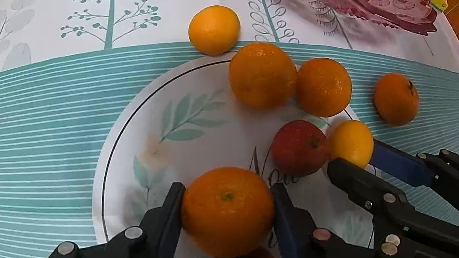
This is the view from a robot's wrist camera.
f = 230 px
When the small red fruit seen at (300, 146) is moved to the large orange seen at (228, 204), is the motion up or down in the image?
down
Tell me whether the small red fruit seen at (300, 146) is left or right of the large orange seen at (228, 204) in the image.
right
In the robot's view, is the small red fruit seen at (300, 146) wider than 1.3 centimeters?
yes
